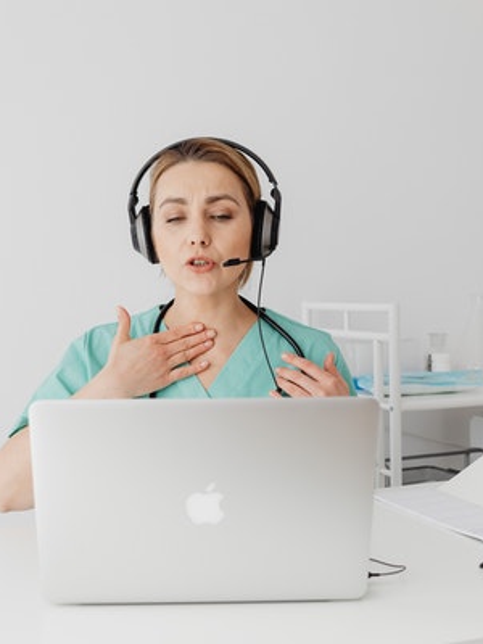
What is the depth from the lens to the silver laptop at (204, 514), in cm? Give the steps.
Opposite edges: (35, 503), (373, 498)
Physical size across the view ≈ 35.9 cm
Apparent size = sqrt((373 - 35)^2 + (503 - 498)^2) = 338 px
Focal length ≈ 980 px
Depth = focal length * physical size / apparent size = 980 * 35.9 / 338 = 104.1 cm
